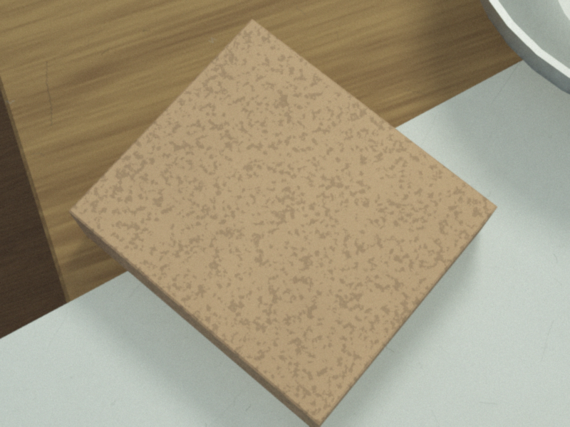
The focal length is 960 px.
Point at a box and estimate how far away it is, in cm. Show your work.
Pixel: (283, 220)
Endpoints: (158, 116), (407, 319)
Size in pixels = sqrt((407 - 158)**2 + (319 - 116)**2) = 321 px
True size ~ 12.8 cm
Depth = focal length * true size / size in pixels = 960 * 12.8 / 321 = 38.3 cm
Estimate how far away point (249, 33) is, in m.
0.402
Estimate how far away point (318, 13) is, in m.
0.446
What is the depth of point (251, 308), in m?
0.368
